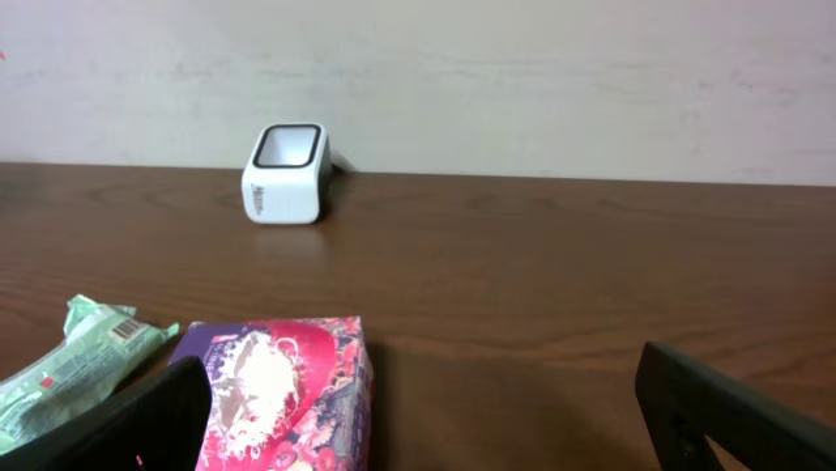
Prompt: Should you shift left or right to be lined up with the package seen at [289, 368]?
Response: left

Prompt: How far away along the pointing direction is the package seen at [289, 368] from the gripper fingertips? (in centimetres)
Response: 11.4

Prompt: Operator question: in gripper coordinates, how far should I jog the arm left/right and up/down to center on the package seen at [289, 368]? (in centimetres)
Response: left by 7.1, then down by 9.8

